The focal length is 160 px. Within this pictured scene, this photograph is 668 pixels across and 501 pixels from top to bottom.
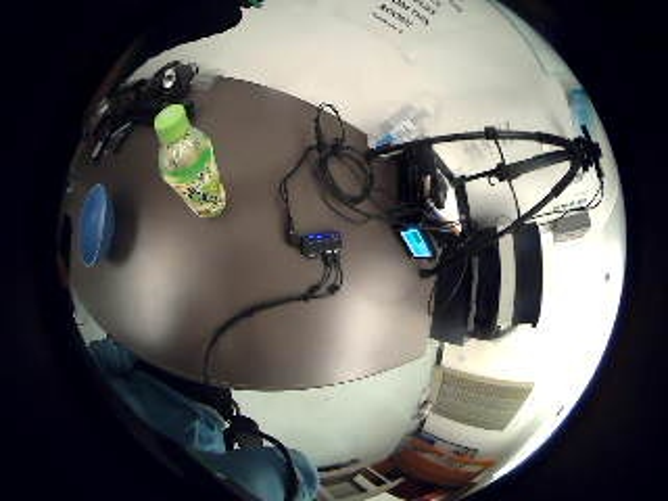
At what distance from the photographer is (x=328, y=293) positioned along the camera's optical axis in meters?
0.329

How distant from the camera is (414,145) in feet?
1.150

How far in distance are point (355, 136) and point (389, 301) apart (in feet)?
1.665

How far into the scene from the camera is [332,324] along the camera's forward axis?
32.0 cm

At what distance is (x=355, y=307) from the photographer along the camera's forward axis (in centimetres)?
35.5

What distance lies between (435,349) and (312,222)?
82.63 inches

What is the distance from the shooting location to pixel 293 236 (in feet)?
0.970

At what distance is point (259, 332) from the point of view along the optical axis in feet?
0.810

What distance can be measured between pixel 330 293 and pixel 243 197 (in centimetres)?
26.3

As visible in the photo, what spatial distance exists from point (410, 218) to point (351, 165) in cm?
22.2

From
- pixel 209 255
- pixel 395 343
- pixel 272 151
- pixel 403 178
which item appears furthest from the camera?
pixel 403 178

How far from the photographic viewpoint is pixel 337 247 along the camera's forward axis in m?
0.327

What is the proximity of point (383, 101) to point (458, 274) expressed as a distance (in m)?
0.822

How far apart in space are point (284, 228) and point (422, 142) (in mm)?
399

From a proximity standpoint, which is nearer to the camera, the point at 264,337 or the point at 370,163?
the point at 264,337

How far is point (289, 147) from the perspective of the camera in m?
0.329

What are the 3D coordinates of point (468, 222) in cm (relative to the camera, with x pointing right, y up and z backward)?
(46.2, 6.8, -45.8)

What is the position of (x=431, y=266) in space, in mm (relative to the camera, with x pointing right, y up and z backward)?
(346, -94, -536)

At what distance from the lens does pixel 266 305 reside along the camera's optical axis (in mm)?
257

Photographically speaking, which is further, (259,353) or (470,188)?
(470,188)

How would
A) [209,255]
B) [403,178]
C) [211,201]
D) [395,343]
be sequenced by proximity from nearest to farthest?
1. [211,201]
2. [209,255]
3. [395,343]
4. [403,178]

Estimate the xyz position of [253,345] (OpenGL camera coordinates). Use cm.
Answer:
(-15.9, -19.5, -23.6)

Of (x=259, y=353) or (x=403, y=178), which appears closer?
(x=259, y=353)
